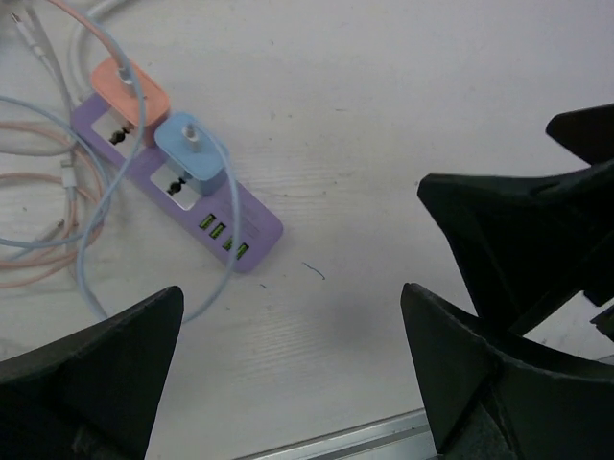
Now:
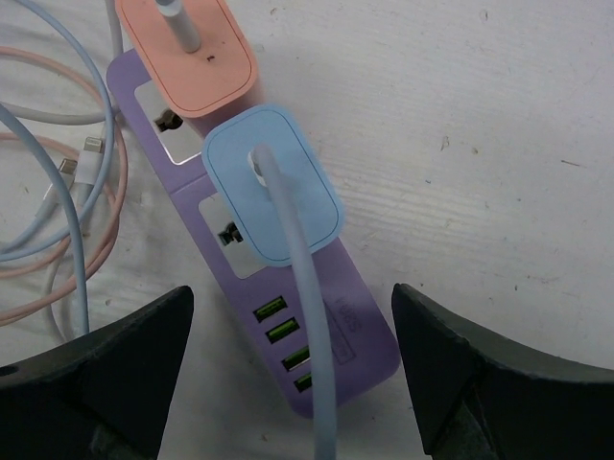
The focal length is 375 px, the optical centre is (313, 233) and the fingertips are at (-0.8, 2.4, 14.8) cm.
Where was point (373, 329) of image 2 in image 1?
[264, 215]
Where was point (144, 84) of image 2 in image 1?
[97, 121]
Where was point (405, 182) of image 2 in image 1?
[258, 142]
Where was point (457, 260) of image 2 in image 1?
[299, 176]
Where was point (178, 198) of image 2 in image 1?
[136, 178]
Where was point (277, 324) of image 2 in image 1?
[213, 228]
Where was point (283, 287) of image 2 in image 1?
[210, 207]
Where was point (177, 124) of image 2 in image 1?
[122, 138]
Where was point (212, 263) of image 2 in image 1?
[166, 208]
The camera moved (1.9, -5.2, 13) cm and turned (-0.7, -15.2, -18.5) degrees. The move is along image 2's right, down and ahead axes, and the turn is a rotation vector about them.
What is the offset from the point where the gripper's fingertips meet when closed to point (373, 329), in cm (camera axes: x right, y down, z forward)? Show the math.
Match in image 1: (264, 215)
Lens distortion: small
With the camera's turn undone = (264, 215) rotated by (0.7, 15.2, 18.5) degrees = (371, 212)
Shift in y = 212 - 329 = -117 px
Pixels from centre = 212 - 233 = -21 px
Depth = (focal length · move down - pixels from centre · move ahead) / shift = (375 · (-5.2) - (-21) · 13) / (-117) = (-1950 - (-273)) / (-117) = -1677 / (-117) = 14.3 cm
Right of the camera = (x - centre x) · depth / focal length = (373 - 313) · 14.3 / 375 = 2.3 cm
Down from the camera = (y - centre y) · depth / focal length = (329 - 233) · 14.3 / 375 = 3.7 cm
From the fingertips = (right, down, depth) - fingertips = (2.3, 3.7, 14.3) - (-0.8, 2.4, 14.8) = (3.1, 1.3, -0.5) cm
Is that point where the fingertips would close? maybe
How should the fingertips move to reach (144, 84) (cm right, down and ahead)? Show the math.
Match in image 1: (97, 121)
Lens distortion: small
With the camera's turn undone = (97, 121) rotated by (0.7, 15.2, 18.5) degrees = (254, 84)
Shift in x = 254 - 144 = 110 px
Pixels from centre = 254 - 313 = -59 px
Depth = (focal length · move right - pixels from centre · move ahead) / shift = (375 · 1.9 - (-59) · 13) / 110 = (712.5 - (-767)) / 110 = 1479.5 / 110 = 13.4 cm
Right of the camera = (x - centre x) · depth / focal length = (144 - 313) · 13.4 / 375 = -6.0 cm
Down from the camera = (y - centre y) · depth / focal length = (84 - 233) · 13.4 / 375 = -5.3 cm
From the fingertips = (right, down, depth) - fingertips = (-6.0, -5.3, 13.4) - (-0.8, 2.4, 14.8) = (-5.2, -7.7, -1.4) cm
Is that point where the fingertips would close? no
